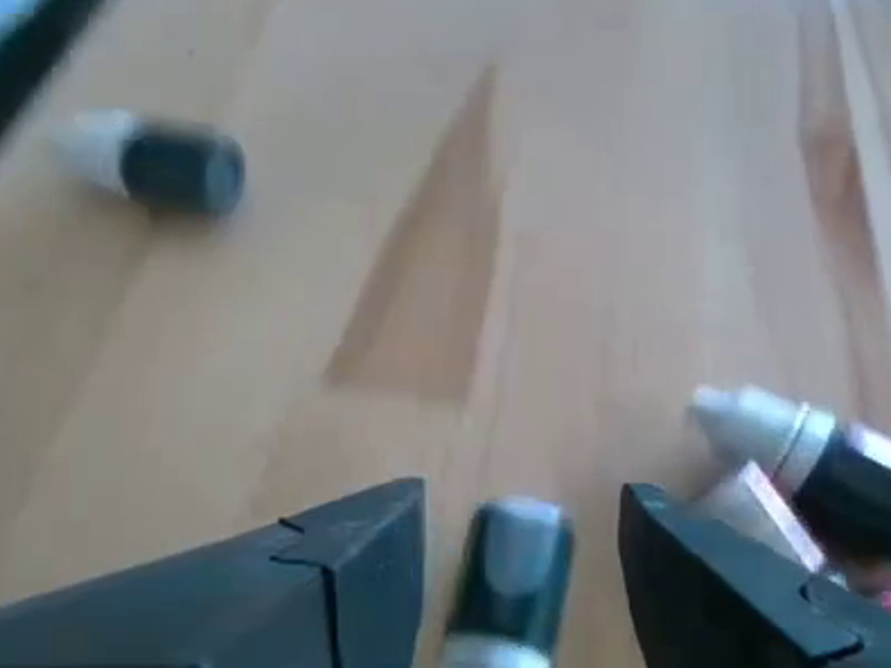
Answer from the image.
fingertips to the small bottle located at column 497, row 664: 27 millimeters
